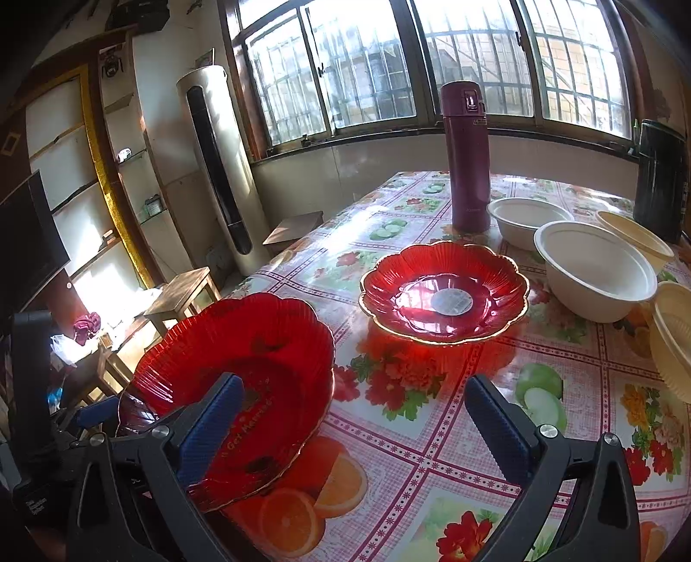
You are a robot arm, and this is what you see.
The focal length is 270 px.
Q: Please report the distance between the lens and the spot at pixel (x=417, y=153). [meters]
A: 1.194m
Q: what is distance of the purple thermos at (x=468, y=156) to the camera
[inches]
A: 10.7in
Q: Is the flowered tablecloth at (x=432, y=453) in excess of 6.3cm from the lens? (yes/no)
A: yes
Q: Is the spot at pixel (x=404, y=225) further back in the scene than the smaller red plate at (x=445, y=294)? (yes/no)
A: yes
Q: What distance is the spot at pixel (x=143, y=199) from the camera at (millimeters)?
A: 1324mm
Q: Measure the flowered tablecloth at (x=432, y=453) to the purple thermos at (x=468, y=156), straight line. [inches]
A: 12.4in
